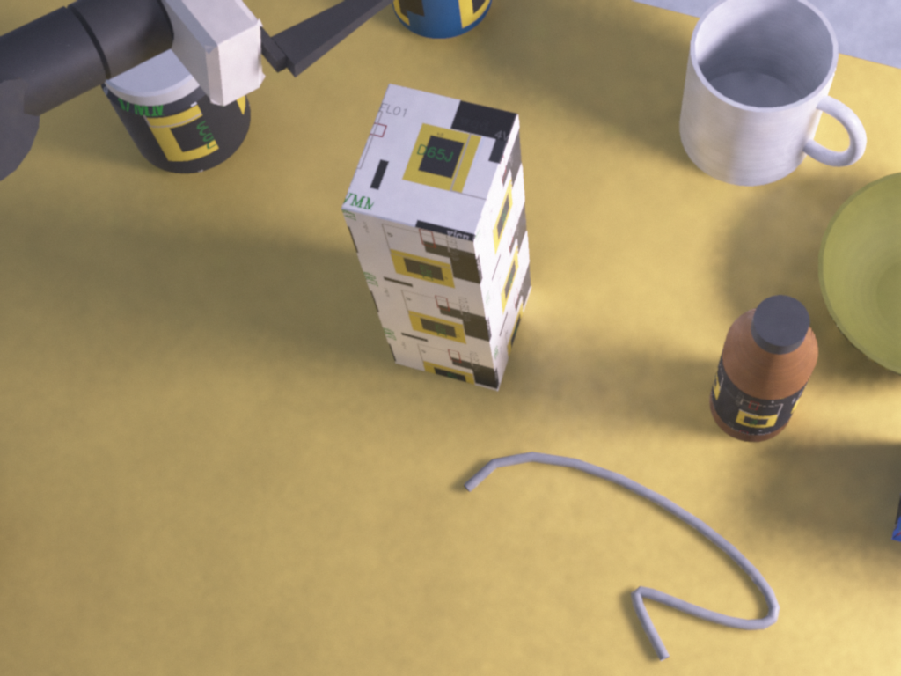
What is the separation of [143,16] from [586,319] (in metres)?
0.36

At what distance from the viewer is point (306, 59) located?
0.68 meters

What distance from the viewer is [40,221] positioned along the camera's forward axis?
0.96 metres

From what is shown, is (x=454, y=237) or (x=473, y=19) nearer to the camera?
(x=454, y=237)

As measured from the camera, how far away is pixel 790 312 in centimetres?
73.5

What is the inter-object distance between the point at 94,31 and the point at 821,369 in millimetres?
492

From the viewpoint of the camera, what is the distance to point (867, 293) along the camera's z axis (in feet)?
2.88

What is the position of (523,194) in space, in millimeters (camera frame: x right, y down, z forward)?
(42, -82, 778)

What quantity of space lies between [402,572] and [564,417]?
143 millimetres

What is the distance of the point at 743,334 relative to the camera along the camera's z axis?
2.493 feet

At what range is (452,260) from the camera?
70.4 cm

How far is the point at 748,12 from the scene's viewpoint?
0.88 metres

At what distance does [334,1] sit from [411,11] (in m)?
0.08

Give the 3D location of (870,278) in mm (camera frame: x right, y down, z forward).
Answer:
(274, -39, 882)

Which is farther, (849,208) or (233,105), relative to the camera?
(233,105)

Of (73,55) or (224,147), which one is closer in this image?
(73,55)

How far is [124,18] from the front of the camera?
657 millimetres
